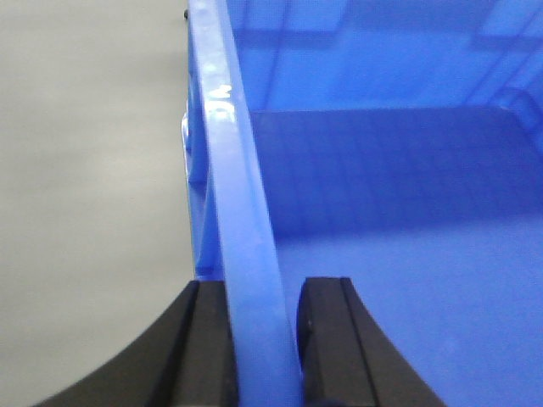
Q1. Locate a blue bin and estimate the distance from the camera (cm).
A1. x=233, y=170, 11.1 cm

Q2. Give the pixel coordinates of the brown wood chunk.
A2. This image doesn't seem to have a brown wood chunk in it.

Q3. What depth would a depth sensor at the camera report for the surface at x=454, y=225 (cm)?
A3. 33.2 cm

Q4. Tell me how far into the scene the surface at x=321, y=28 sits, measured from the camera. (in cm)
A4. 30.3 cm

